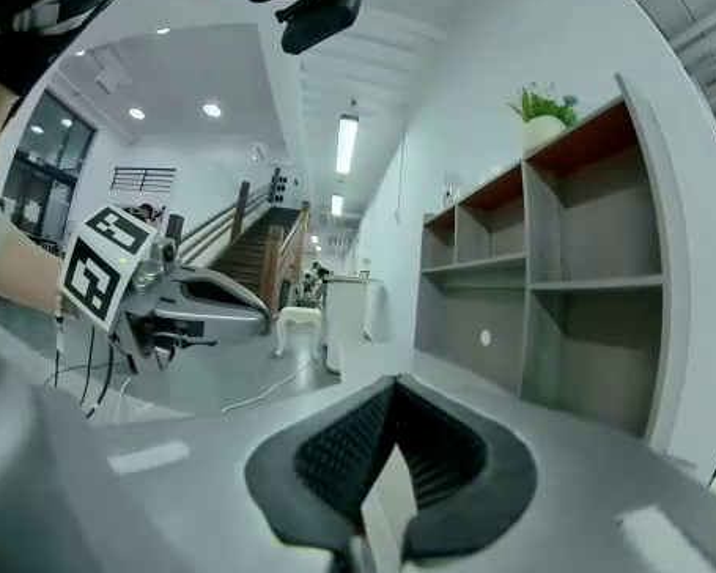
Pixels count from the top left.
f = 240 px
### The spot at pixel x=332, y=315 — depth? Round it. Answer in a sentence.
In this image, the depth of the spot at pixel x=332, y=315 is roughly 2.0 m.

### I'd like the distance from the camera to the spot at pixel x=460, y=77. Round it. Answer in a sentence.
Seen from the camera, the spot at pixel x=460, y=77 lies at a depth of 0.9 m.

### Estimate the distance that separates the spot at pixel x=318, y=126 and the spot at pixel x=310, y=347. Round it. Answer in a sentence.
The 3D distance between the spot at pixel x=318, y=126 and the spot at pixel x=310, y=347 comes to 2.5 m.

### Can you tell me whether the spot at pixel x=318, y=126 or the spot at pixel x=337, y=90 is closer to the camera? Answer in a sentence.
Looking at the spot at pixel x=318, y=126 and the spot at pixel x=337, y=90, the camera sits closer to the spot at pixel x=337, y=90.

### What's the camera's distance to the spot at pixel x=310, y=347? Round it. Answer in a sentence.
The spot at pixel x=310, y=347 lies at roughly 2.3 m from the camera.

